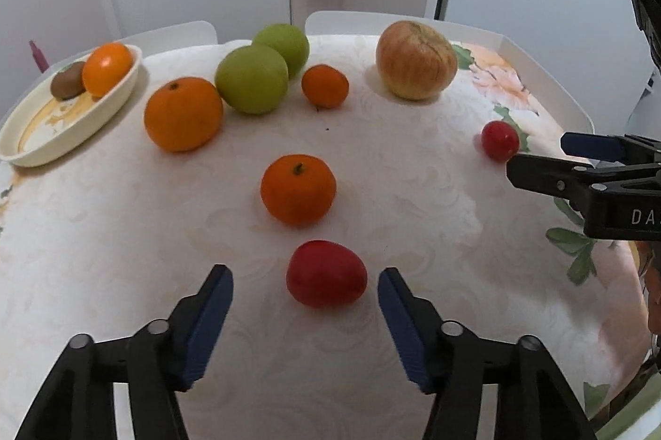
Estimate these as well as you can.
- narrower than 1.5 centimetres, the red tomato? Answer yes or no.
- no
